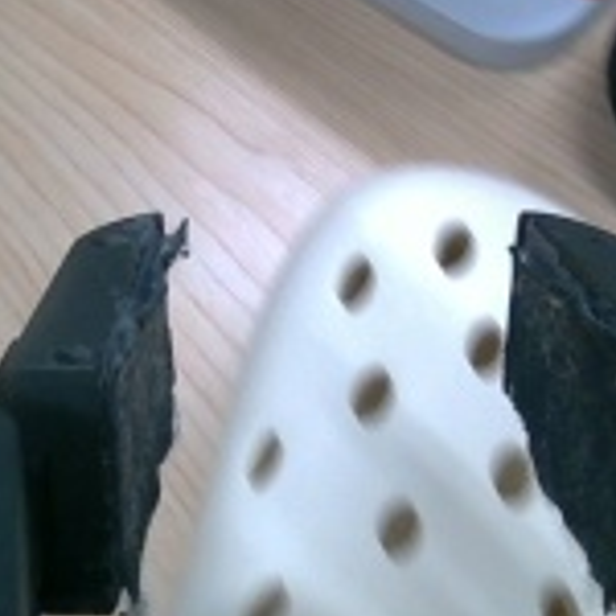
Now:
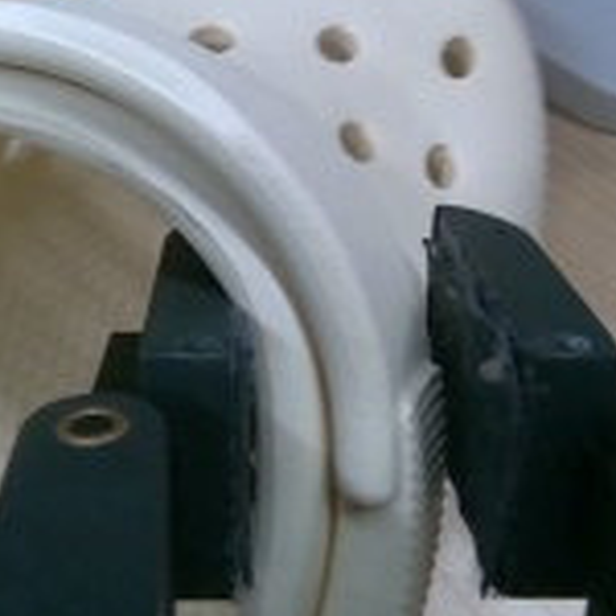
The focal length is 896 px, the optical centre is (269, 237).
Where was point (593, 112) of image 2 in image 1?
[475, 52]
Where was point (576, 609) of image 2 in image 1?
hidden
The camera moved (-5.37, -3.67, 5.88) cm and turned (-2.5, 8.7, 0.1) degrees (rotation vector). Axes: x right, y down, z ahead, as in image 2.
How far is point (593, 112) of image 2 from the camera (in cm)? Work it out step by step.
In image 1: (475, 52)
Lens distortion: small
Without the rotation = (475, 52) rotated by (2.5, -8.7, -0.1) degrees = (337, 15)
Parallax in x = 337 - 593 = -256 px
Pixels from centre = 337 - 269 = 68 px
Depth = (focal length × move right - pixels from centre × move ahead) / parallax = (896 × (-5.37) - 68 × 5.88) / (-256) = (-4811.52 - 399.84) / (-256) = -5211.36 / (-256) = 20.4 cm
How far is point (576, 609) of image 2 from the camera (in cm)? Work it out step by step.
In image 1: hidden, so can't triangulate
Estimated depth ≈ 16.0 cm
